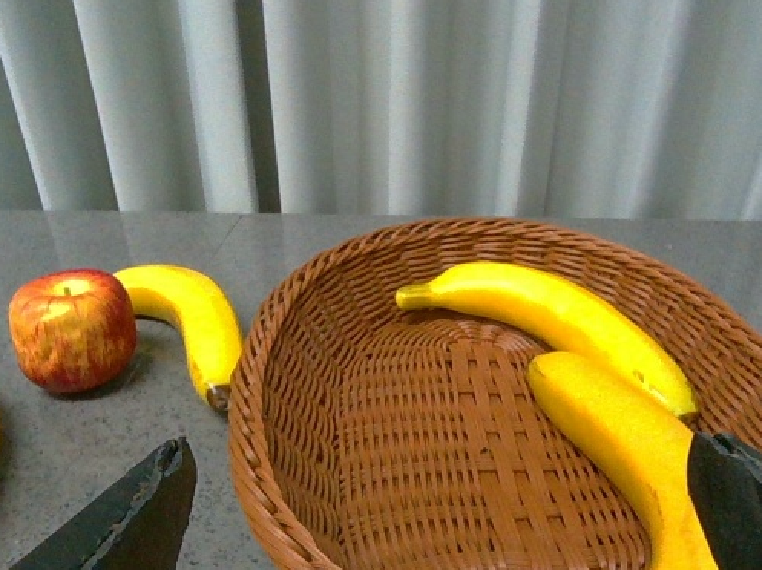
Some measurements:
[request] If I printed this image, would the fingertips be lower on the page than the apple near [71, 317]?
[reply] yes
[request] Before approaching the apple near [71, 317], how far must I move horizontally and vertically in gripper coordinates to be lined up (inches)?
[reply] left by 7.0 inches; down by 4.0 inches
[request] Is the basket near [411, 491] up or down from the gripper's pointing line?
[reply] down
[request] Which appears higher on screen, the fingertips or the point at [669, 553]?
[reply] the fingertips
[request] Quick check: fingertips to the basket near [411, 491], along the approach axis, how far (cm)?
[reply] 12.9 centimeters
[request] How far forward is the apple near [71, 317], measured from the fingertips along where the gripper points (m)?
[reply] 0.214 meters
